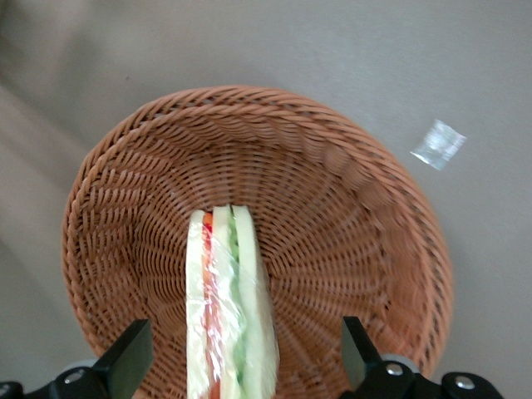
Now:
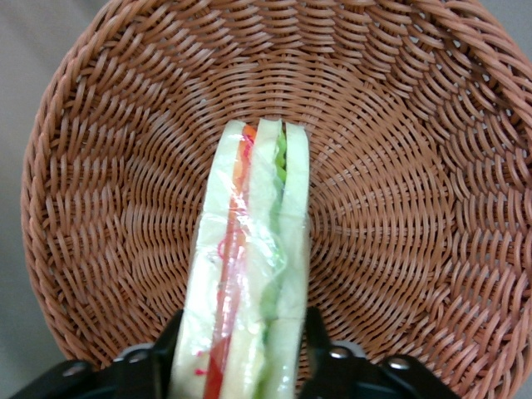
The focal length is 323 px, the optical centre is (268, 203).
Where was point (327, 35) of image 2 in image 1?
[247, 133]
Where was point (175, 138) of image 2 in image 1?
[160, 224]
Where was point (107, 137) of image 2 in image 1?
[113, 235]
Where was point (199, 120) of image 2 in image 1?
[173, 208]
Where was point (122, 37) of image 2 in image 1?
[102, 176]
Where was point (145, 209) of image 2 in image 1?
[154, 277]
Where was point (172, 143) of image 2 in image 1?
[159, 228]
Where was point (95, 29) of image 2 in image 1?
[82, 176]
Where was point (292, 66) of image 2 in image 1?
[228, 156]
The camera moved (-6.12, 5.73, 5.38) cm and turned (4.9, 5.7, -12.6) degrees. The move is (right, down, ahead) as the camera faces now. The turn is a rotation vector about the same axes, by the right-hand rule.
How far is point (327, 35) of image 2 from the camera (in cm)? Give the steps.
In image 1: (247, 133)
Lens distortion: small
Without the rotation = (247, 133) rotated by (-4.9, -5.7, 12.6) degrees = (228, 154)
Disparity in y = 154 - 35 = 119 px
Pixels from centre = 154 - 203 = -49 px
Depth = (focal length × move down - pixels from centre × move ahead) / disparity = (323 × 5.73 - (-49) × 5.38) / 119 = (1850.79 - (-263.62)) / 119 = 2114.41 / 119 = 17.8 cm
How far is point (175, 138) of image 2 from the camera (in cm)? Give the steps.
In image 1: (160, 224)
Lens distortion: small
Without the rotation = (160, 224) rotated by (-4.9, -5.7, 12.6) degrees = (117, 224)
Disparity in y = 224 - 138 = 86 px
Pixels from centre = 224 - 203 = 21 px
Depth = (focal length × move down - pixels from centre × move ahead) / disparity = (323 × 5.73 - 21 × 5.38) / 86 = (1850.79 - 112.98) / 86 = 1737.81 / 86 = 20.2 cm
